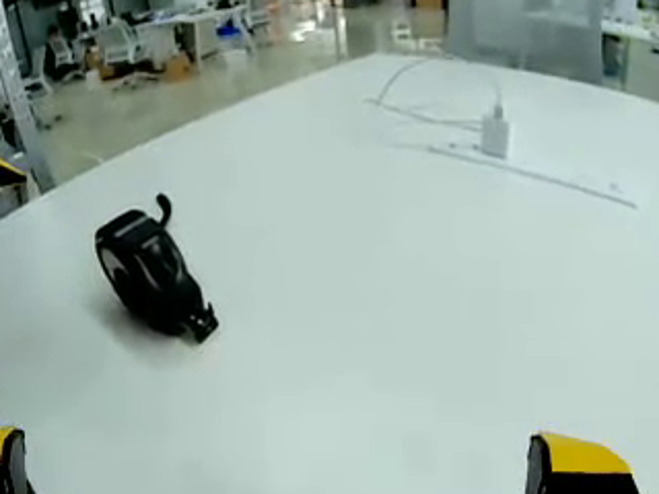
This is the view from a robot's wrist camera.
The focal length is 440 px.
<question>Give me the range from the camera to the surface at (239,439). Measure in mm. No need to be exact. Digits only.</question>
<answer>248</answer>
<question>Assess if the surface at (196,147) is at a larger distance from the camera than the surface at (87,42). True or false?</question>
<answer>False.</answer>
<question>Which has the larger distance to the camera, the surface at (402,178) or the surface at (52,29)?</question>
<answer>surface at (52,29)</answer>
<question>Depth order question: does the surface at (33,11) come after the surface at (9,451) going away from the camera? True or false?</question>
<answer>True.</answer>
